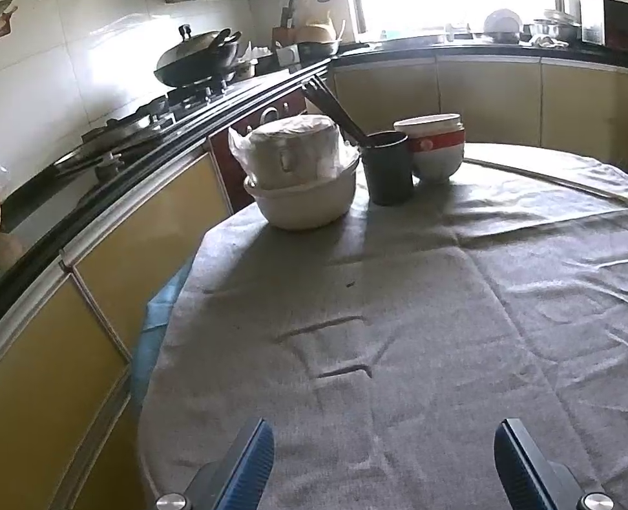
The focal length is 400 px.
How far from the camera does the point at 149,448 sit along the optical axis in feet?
1.082

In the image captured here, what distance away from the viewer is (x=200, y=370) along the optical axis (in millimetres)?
405

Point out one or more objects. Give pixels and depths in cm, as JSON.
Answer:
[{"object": "grey tablecloth", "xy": [446, 299], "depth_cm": 40.5}]

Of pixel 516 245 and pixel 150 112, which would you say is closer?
pixel 516 245

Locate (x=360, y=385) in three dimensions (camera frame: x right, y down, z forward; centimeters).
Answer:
(4.0, 11.6, 33.9)

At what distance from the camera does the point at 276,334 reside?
42.4cm

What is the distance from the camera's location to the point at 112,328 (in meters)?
0.565

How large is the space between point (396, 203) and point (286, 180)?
18.0cm

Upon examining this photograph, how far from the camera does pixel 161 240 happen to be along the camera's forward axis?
692 millimetres

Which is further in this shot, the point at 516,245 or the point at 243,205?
the point at 243,205

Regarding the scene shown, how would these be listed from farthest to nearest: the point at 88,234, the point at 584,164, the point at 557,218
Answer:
the point at 584,164 → the point at 88,234 → the point at 557,218

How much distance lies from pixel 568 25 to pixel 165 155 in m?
1.831

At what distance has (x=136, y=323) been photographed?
61.7 centimetres

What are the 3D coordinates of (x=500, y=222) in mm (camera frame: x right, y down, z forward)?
(257, -53, 511)

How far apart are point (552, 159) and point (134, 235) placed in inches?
30.72

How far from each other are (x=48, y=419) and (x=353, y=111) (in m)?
1.567

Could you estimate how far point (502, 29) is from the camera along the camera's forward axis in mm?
1361

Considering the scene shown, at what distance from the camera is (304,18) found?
6.202 ft
